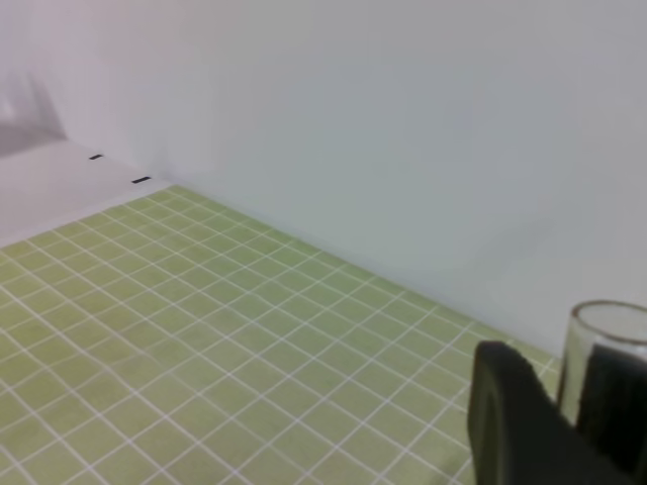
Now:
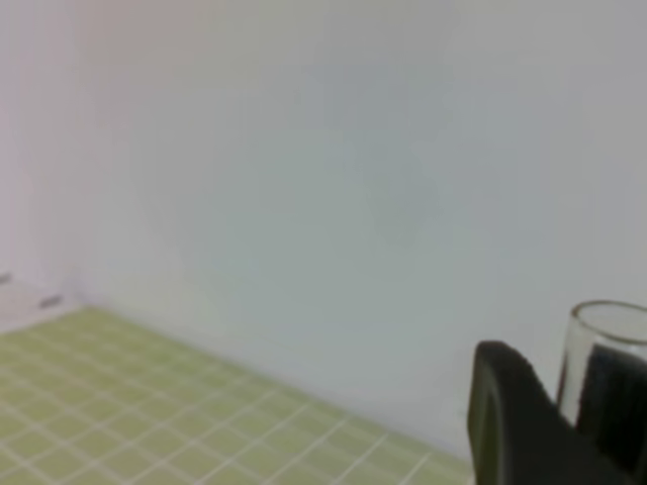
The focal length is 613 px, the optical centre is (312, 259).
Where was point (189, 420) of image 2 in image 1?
[271, 288]
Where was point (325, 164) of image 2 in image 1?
[396, 68]
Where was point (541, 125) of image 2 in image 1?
[597, 44]
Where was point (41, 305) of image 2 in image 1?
[133, 182]
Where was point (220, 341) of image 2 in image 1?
[293, 222]
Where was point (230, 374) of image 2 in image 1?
[303, 251]
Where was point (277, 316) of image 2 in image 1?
[345, 203]
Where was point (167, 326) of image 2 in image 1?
[246, 207]
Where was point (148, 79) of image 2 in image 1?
out of view
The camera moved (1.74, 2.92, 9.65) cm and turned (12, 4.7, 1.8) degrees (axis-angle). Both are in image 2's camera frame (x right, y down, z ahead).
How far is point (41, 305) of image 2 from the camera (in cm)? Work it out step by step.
In image 1: (133, 182)
Lens distortion: small
Corrected for the turn = (133, 182) rotated by (-12, -4.7, -1.8) degrees = (77, 317)
Shift in x = 77 − 41 = 36 px
Pixels from centre = 77 − 312 = -235 px
Depth = (focal length × move right − pixels from centre × move ahead) / shift = (613 × 1.74 − (-235) × 9.65) / 36 = (1066.62 − (-2267.75)) / 36 = 3334.37 / 36 = 92.6 cm
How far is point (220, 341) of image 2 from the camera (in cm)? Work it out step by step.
In image 1: (293, 222)
Lens distortion: small
Corrected for the turn = (293, 222) rotated by (-12, -4.7, -1.8) degrees = (243, 353)
Shift in x = 243 − 220 = 23 px
Pixels from centre = 243 − 312 = -69 px
Depth = (focal length × move right − pixels from centre × move ahead) / shift = (613 × 1.74 − (-69) × 9.65) / 23 = (1066.62 − (-665.85)) / 23 = 1732.47 / 23 = 75.3 cm
